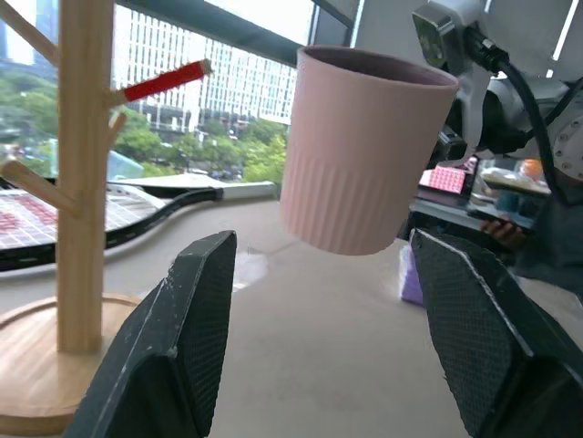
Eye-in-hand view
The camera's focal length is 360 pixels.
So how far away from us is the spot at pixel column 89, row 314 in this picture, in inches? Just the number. 9.0
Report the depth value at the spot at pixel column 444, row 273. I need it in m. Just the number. 0.083
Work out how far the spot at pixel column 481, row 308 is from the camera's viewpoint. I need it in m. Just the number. 0.067
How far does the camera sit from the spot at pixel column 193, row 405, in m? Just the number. 0.064
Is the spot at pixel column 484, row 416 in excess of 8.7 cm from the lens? nope
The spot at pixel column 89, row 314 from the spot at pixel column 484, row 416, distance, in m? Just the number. 0.232
